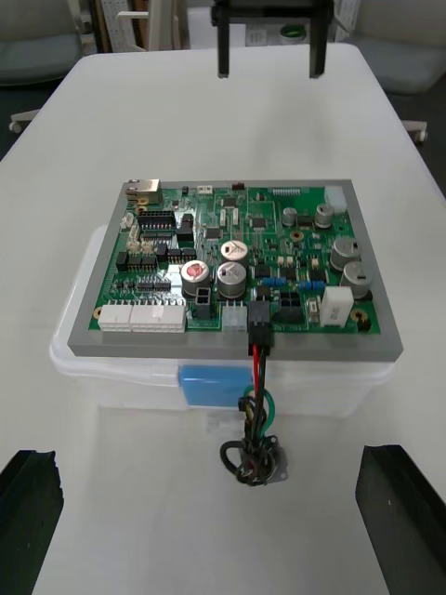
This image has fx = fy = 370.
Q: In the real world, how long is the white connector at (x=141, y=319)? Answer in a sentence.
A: Taking its longest dimension, the white connector at (x=141, y=319) measures about 3.2 cm.
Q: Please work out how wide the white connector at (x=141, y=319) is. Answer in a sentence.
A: The width across the white connector at (x=141, y=319) works out to 1.5 cm.
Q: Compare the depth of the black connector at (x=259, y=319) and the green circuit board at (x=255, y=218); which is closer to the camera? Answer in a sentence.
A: Weighing the black connector at (x=259, y=319) against the green circuit board at (x=255, y=218) for camera distance, the nearer is the black connector.
